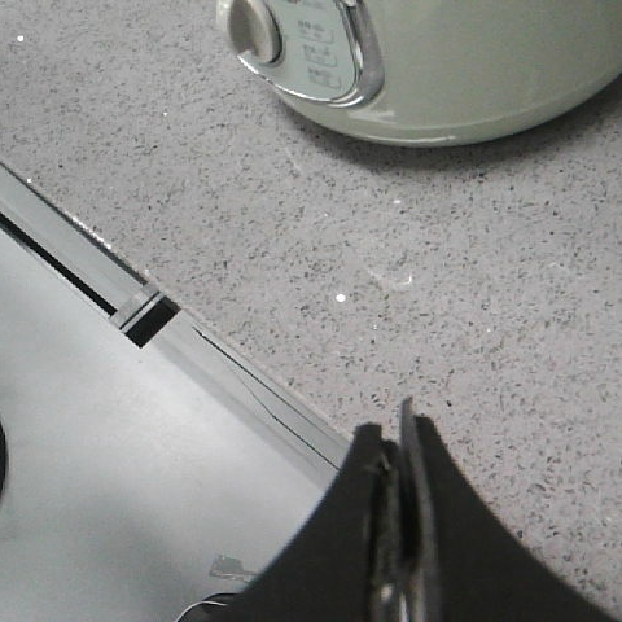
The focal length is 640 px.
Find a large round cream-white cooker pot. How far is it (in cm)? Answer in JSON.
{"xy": [398, 71], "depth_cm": 28.9}
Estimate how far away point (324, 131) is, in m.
0.371
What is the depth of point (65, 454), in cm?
112.5
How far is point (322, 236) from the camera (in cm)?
33.3
